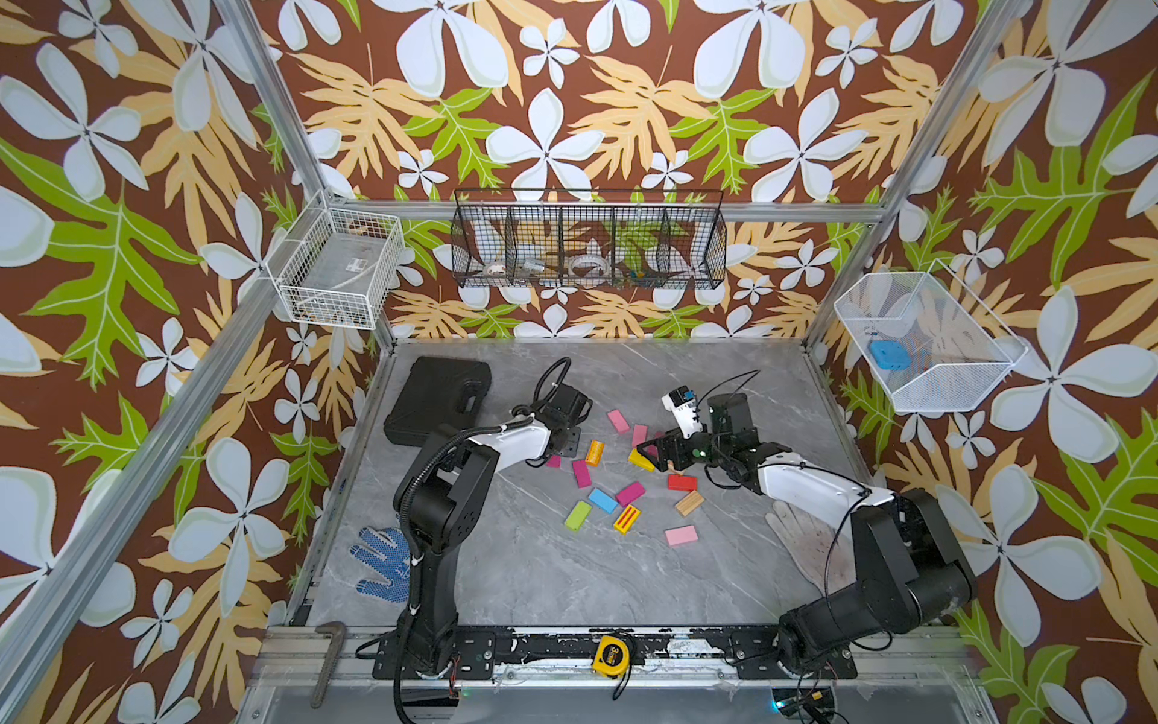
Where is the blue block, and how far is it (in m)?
(606, 502), 0.922 m
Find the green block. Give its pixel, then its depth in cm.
(574, 520), 90.2 cm
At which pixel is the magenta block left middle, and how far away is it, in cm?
(581, 470), 98.2 cm
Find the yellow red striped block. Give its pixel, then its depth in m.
(628, 518), 0.900 m
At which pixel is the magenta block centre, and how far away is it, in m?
(631, 493), 0.949 m
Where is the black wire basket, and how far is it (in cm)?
(563, 239), 98.7 cm
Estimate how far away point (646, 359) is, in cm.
118.9
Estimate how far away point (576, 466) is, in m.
0.989
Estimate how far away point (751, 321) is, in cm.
121.9
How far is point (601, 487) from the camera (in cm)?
95.5
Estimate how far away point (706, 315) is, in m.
1.202
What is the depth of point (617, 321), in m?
1.223
